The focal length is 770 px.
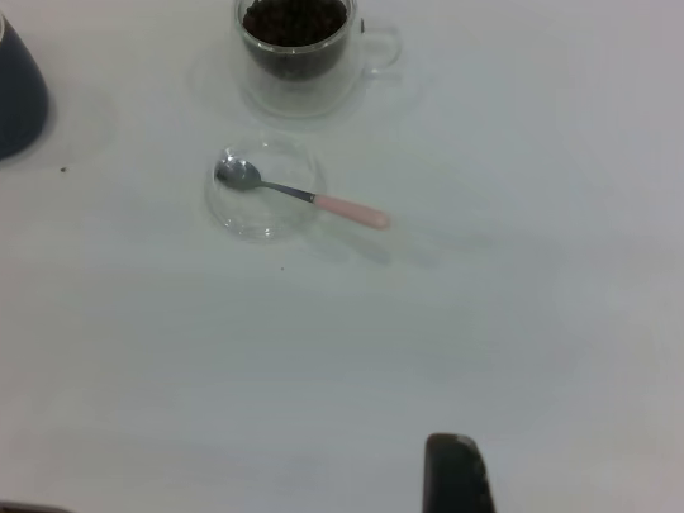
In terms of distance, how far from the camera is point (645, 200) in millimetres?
554

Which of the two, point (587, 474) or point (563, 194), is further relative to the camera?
point (563, 194)

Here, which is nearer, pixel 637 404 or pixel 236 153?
pixel 637 404

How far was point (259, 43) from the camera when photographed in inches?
21.04

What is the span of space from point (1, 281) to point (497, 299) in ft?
1.10

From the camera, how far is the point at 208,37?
63.6 cm

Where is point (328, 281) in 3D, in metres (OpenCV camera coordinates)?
(-0.009, 0.017, 0.522)

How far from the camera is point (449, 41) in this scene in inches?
24.86

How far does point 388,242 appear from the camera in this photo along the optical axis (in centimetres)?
53.8

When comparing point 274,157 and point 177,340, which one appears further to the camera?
point 274,157

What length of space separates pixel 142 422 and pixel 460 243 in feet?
0.80

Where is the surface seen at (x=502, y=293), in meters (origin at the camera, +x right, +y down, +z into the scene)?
(0.107, 0.025, 0.517)

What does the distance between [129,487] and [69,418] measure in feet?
0.20

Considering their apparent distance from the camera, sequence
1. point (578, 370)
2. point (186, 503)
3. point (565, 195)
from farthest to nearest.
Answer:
point (565, 195)
point (578, 370)
point (186, 503)

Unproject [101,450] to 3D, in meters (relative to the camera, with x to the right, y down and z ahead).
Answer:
(-0.146, 0.118, 0.464)

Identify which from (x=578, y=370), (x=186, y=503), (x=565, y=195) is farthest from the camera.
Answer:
(x=565, y=195)

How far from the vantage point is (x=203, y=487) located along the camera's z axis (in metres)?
0.45

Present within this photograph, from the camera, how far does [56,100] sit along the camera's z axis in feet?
1.98

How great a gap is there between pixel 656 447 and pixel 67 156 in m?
0.45

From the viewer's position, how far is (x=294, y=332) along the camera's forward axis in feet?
1.65

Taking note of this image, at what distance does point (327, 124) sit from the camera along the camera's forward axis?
1.937 feet

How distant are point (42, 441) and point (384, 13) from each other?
0.42 metres

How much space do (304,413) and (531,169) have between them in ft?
0.81
